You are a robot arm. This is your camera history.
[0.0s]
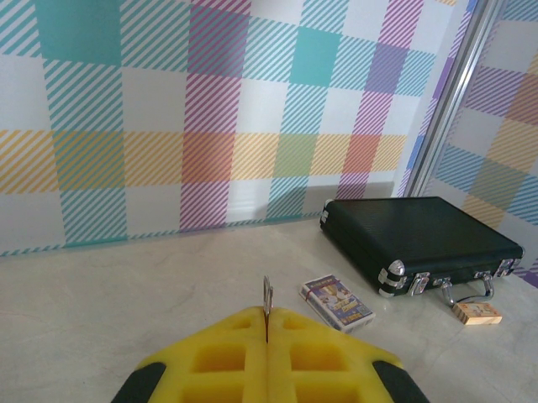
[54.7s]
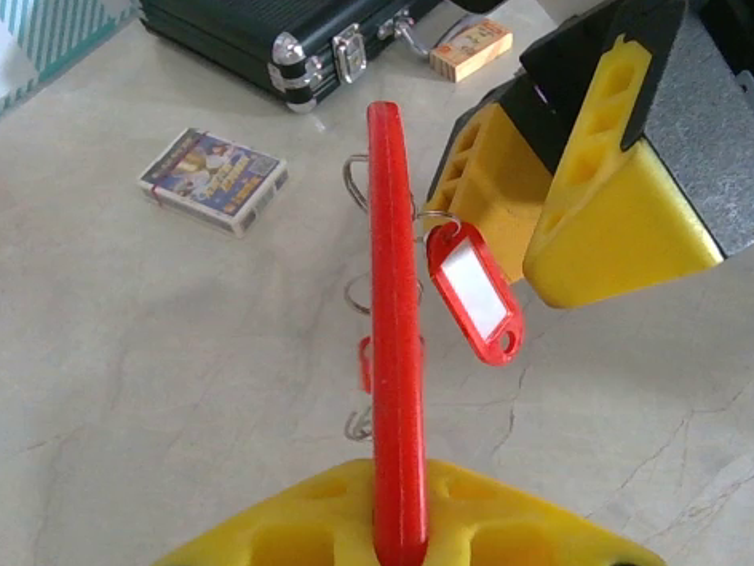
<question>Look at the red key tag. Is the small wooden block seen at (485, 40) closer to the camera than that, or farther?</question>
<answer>farther</answer>
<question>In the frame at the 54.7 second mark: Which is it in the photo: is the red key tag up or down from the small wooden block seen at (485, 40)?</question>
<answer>down</answer>
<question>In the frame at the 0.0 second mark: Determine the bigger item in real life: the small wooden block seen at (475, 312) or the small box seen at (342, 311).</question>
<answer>small box</answer>
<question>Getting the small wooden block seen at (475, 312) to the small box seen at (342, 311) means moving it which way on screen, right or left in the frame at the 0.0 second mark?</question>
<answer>left</answer>
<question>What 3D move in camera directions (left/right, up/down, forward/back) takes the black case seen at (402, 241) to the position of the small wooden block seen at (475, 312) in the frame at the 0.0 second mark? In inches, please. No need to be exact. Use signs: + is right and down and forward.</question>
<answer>(3, 4, -2)</answer>
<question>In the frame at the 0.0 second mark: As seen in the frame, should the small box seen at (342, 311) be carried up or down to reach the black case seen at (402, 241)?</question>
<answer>up</answer>
